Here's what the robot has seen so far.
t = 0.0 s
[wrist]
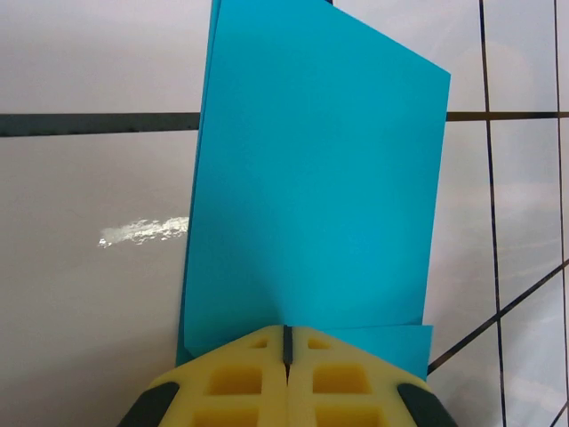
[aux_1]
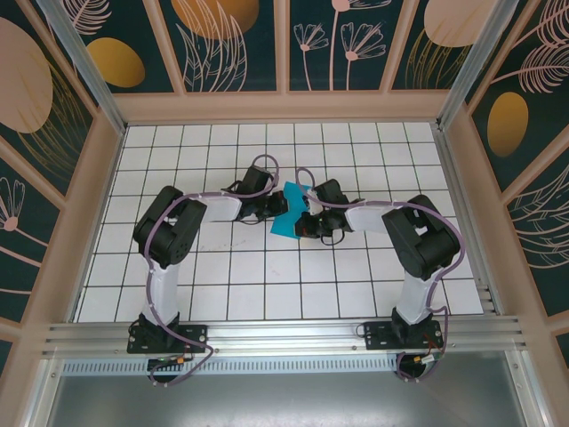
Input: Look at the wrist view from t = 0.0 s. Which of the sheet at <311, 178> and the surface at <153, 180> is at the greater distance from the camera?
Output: The sheet at <311, 178> is further.
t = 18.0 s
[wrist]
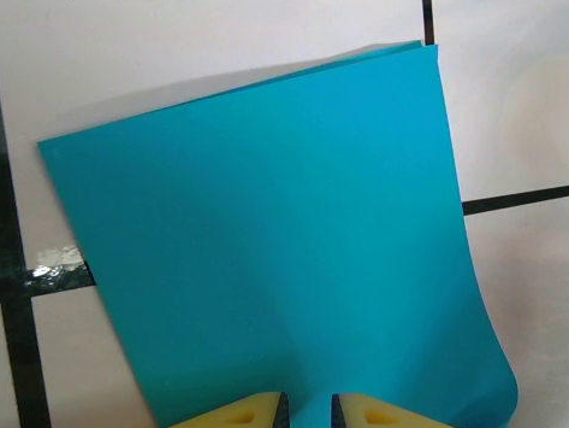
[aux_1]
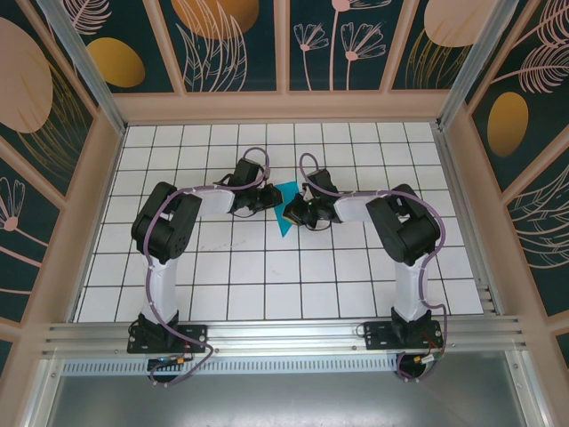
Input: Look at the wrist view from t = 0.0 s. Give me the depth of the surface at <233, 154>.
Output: The camera is 87 mm from the surface at <233, 154>.
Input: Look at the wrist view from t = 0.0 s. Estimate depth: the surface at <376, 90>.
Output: The surface at <376, 90> sits about 118 mm away.
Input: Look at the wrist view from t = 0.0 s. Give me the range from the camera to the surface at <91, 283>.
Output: Close to 69 mm.
